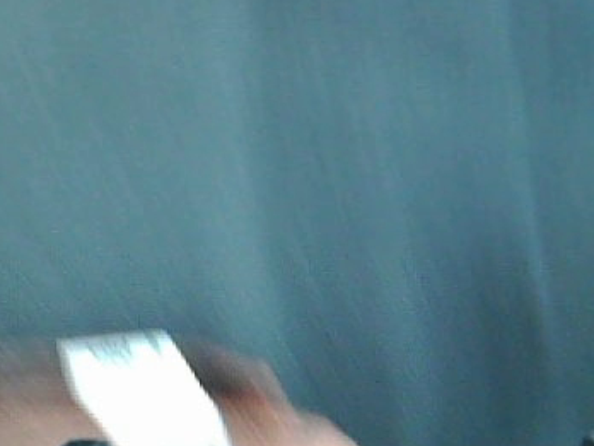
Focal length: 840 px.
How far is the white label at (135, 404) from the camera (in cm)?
25.9
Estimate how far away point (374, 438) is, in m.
0.304
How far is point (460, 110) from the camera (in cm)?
38.2
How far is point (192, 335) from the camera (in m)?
0.262
